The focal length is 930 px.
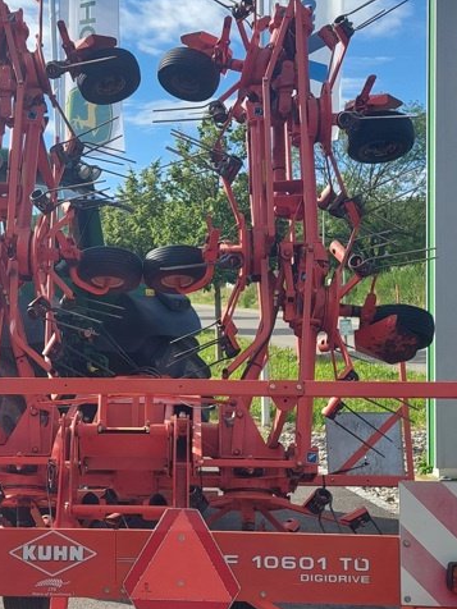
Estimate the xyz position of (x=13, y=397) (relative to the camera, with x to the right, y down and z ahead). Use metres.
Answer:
(-1.14, 0.49, 4.83)

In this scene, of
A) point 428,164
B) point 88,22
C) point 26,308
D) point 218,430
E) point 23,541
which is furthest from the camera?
point 88,22

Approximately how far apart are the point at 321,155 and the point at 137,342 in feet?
5.58

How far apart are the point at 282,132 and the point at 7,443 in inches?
83.0

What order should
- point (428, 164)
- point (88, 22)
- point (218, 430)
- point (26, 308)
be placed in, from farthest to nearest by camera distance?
point (88, 22), point (428, 164), point (26, 308), point (218, 430)

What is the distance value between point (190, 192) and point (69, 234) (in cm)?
527

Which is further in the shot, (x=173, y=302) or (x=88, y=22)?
(x=88, y=22)

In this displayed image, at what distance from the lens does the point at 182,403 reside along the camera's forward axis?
4.28 metres

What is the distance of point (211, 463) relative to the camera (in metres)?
4.08

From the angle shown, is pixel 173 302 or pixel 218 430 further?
pixel 173 302

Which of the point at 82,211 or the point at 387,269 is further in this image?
the point at 82,211

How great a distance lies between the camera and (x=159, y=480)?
4.19 m

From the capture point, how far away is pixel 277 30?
4.64 m

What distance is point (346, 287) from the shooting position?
4.51 metres

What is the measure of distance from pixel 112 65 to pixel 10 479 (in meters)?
2.21

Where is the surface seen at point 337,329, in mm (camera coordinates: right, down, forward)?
(498, 117, 4389)

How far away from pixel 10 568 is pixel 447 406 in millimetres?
5999

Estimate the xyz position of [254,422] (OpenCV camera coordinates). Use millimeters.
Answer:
(120, 574, 4528)

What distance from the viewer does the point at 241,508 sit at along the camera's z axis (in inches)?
171

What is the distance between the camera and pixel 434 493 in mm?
3260

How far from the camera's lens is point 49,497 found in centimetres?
406

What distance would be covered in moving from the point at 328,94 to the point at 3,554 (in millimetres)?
2717

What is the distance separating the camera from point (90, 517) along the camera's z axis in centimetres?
397
